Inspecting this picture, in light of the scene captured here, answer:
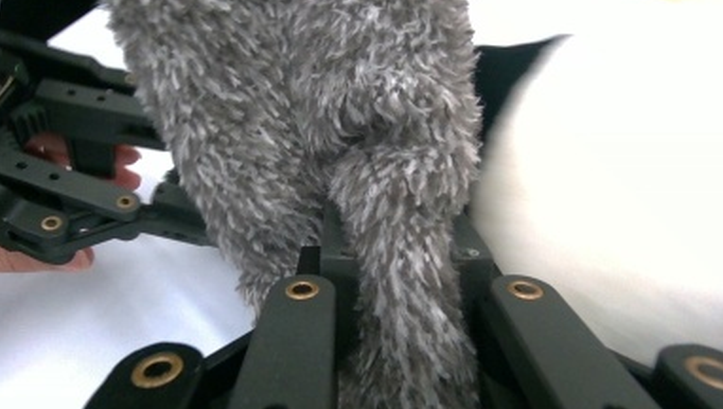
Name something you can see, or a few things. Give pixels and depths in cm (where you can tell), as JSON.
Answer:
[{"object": "white toy", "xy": [617, 211]}, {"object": "cloth", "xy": [334, 116], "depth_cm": 8.8}]

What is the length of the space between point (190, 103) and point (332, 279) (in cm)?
5.1

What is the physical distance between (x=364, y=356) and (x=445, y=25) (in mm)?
68

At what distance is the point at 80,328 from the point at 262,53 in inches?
8.49

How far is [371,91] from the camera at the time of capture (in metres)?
0.082

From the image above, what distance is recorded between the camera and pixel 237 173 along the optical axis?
9.6cm

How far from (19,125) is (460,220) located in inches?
6.39

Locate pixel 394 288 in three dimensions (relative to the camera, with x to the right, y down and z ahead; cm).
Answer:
(0.6, 1.6, 7.6)

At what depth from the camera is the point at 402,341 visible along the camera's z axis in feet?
0.243

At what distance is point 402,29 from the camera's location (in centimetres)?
8.3

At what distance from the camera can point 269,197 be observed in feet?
0.319

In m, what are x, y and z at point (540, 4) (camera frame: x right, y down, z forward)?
(0.126, -0.141, 0.290)

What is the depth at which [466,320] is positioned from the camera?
7.9cm

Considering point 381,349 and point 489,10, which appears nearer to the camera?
point 381,349

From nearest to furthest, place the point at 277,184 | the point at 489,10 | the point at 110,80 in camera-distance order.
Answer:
the point at 277,184 → the point at 110,80 → the point at 489,10

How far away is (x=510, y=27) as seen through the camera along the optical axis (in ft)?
0.930

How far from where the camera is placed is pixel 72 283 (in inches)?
9.45

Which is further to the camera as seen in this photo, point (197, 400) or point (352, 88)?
point (352, 88)
